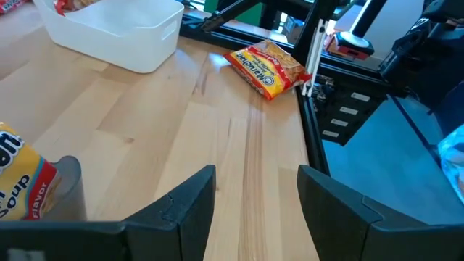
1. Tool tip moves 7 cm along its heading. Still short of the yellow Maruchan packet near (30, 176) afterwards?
no
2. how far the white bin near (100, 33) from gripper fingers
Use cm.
Roughly 36.3 cm.
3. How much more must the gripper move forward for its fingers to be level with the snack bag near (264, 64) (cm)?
36.0 cm forward.
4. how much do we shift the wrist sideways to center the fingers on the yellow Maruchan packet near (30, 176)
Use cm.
14.1 cm to the left, more or less.
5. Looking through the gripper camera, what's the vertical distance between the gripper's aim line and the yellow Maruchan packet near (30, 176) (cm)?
About 2.2 cm down.
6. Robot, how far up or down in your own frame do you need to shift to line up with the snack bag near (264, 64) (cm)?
Just 2.5 cm up.
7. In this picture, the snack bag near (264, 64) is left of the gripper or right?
Right, no doubt.
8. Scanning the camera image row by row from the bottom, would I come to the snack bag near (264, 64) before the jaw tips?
No.
